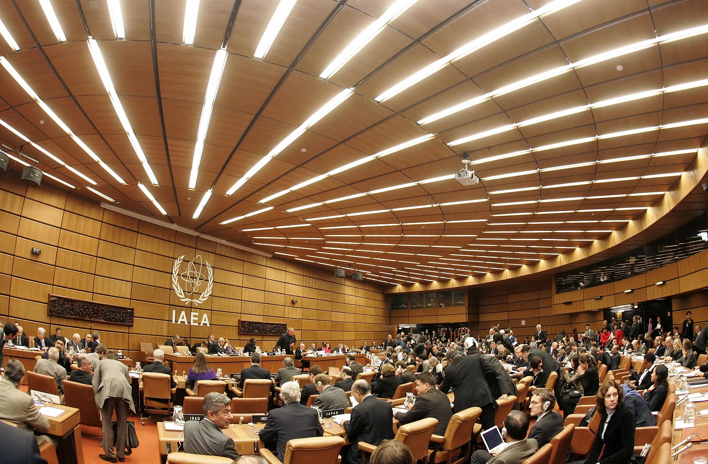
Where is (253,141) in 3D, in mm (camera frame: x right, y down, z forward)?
(-1872, -1695, 8484)

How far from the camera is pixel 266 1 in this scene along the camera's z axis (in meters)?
4.91

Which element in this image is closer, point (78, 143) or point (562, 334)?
point (78, 143)

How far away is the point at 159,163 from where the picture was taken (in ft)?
32.4

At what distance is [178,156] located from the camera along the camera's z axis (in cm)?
942

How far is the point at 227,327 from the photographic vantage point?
18047 millimetres

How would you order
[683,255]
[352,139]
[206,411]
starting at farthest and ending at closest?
1. [683,255]
2. [352,139]
3. [206,411]

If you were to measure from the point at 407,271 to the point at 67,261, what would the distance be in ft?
53.4

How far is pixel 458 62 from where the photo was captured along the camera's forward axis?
235 inches

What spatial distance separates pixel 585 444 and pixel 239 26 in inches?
238

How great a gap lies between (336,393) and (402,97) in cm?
434

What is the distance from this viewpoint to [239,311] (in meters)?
18.8

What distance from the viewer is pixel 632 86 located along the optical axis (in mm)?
6539

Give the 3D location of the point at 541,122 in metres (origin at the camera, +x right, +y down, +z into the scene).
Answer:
(3.13, -1.83, 7.56)

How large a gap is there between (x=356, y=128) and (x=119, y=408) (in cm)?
556

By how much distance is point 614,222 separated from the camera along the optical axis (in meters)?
14.9

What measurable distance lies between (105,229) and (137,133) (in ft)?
21.8

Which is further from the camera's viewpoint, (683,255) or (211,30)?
(683,255)

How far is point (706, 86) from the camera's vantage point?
6.64 metres

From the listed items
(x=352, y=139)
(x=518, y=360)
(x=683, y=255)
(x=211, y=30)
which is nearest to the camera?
(x=211, y=30)

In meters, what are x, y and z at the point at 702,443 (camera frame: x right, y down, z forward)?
(2.47, 1.50, 3.21)

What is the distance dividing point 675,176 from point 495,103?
6743 millimetres

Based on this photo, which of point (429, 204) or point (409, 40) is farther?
point (429, 204)
